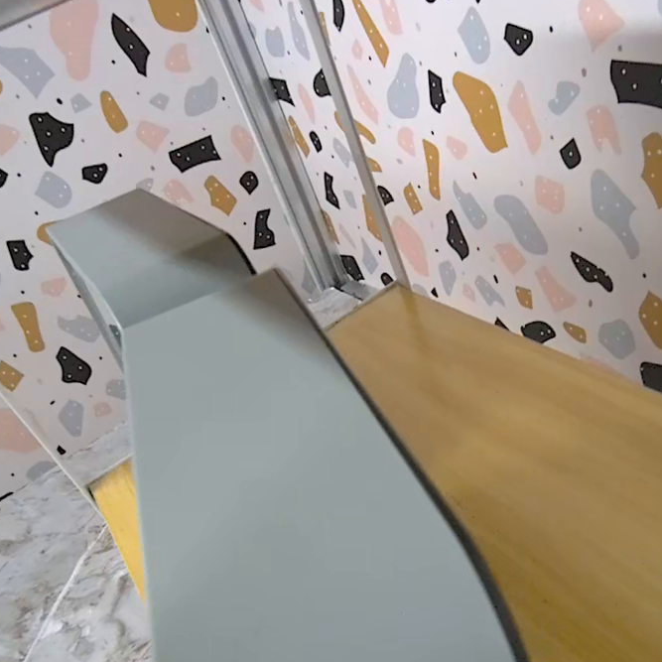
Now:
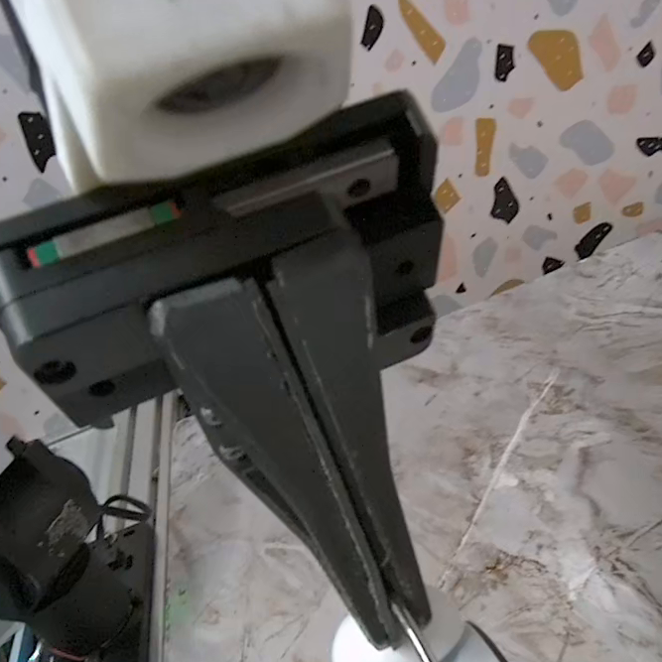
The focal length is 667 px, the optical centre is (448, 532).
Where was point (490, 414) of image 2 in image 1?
[51, 567]
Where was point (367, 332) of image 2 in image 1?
moved
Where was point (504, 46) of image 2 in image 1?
[14, 241]
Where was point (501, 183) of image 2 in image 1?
[62, 352]
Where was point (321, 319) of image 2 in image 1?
out of view
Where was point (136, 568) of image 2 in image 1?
out of view
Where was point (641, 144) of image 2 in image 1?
hidden
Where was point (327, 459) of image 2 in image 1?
moved
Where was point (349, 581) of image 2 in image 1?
moved
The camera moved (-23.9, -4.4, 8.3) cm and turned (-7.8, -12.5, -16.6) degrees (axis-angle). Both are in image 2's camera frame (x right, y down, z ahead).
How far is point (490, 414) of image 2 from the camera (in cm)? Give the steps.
In image 1: (51, 567)
Lens distortion: small, but non-square pixels can throw off triangulation
Depth: about 57.1 cm
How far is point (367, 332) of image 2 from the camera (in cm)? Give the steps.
In image 1: it moved, so can't triangulate
Depth: about 13.9 cm
